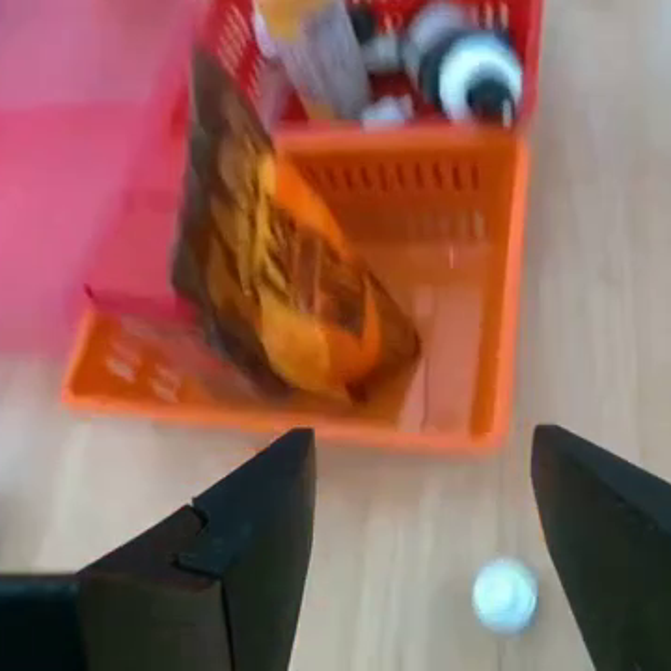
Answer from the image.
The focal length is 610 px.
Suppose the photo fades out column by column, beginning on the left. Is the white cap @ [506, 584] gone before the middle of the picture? no
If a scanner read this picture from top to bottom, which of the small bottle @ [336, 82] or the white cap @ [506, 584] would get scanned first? the small bottle
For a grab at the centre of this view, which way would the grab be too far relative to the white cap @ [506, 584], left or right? left
